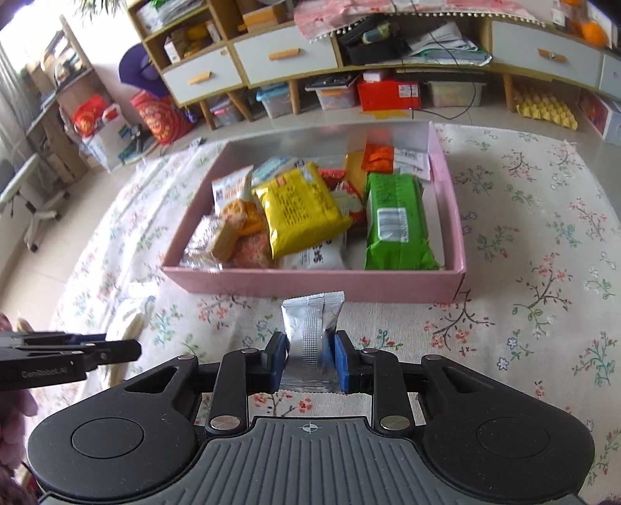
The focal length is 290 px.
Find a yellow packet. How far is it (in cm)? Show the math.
Position in the image: (302, 214)
Edges: (267, 223), (331, 195)
Apparent size = √((331 - 267)² + (223 - 195)²) = 70 px
Physical size ≈ 5.2 cm
Distance from the camera = focal length × physical size / apparent size = 290 × 5.2 / 70 = 21.5 cm
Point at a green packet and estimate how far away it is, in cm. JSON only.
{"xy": [398, 239], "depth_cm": 19.3}
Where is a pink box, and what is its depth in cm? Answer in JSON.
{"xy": [389, 286], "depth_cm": 19.5}
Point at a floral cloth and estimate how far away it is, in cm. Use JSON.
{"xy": [533, 318], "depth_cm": 17.2}
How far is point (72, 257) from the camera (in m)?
1.092
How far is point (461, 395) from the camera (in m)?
0.062
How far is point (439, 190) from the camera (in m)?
0.249
